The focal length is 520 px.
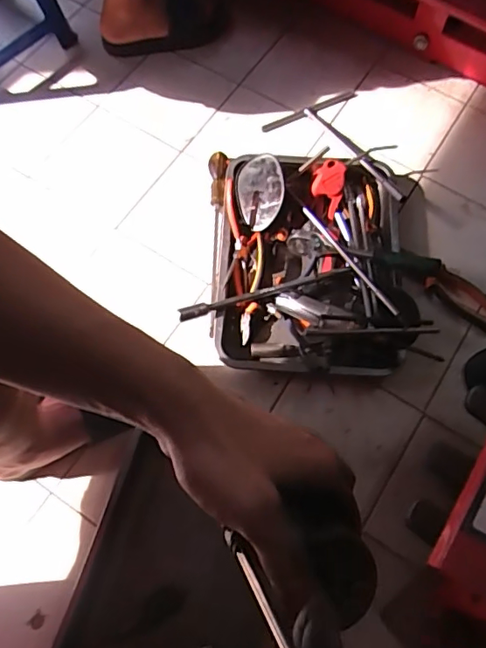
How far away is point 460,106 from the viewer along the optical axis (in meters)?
1.055

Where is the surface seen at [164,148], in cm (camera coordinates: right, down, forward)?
(-15.1, -33.9, 100.7)

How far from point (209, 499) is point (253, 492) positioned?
0.021 m

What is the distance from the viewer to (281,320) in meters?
0.853

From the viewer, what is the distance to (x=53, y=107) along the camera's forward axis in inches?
40.82

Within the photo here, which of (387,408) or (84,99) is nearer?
(387,408)

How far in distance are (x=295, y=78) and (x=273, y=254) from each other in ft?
1.361

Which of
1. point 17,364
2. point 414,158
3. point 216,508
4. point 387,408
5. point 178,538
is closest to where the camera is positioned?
point 216,508

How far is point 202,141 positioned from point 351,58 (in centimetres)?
38.9

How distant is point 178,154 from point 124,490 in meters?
0.620

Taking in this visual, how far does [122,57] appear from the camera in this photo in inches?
43.02

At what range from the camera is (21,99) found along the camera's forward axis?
1.047 metres

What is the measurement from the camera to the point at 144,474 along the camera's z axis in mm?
750

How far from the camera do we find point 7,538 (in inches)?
29.33

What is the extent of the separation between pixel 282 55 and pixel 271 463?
1051 mm

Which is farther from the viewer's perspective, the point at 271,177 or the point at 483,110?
the point at 483,110

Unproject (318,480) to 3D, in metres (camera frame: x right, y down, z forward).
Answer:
(0.039, 0.080, 0.266)

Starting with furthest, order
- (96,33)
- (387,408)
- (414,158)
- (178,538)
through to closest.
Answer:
(96,33) > (414,158) > (387,408) > (178,538)

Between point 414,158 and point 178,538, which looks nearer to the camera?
point 178,538

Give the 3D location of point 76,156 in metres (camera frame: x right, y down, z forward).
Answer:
(-0.326, -0.328, 1.021)

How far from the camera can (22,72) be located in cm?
108.3

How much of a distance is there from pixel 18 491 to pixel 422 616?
0.589 meters

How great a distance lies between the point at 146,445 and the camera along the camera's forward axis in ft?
2.477
